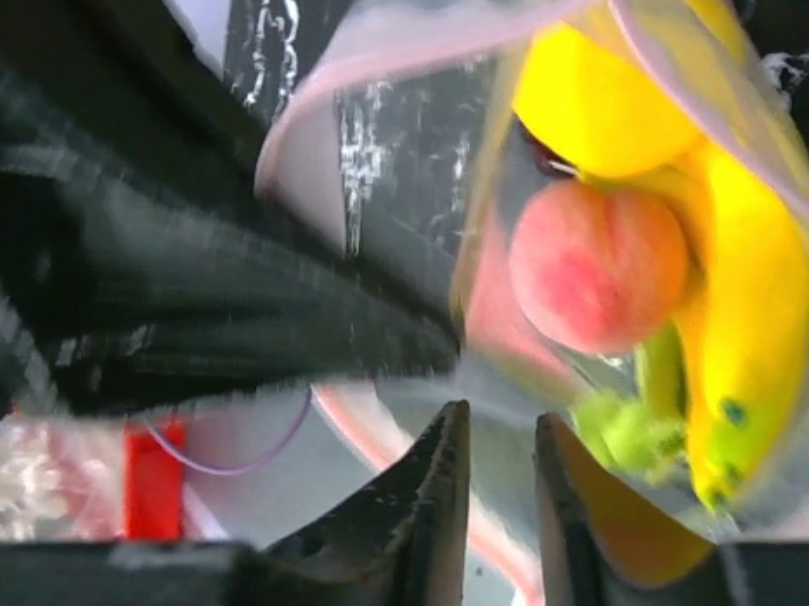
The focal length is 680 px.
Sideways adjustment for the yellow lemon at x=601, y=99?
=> Right: 3.4 cm
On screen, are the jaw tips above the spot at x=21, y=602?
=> Yes
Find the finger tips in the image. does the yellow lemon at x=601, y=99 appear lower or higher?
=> Higher
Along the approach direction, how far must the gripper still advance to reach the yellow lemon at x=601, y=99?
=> 12.0 cm
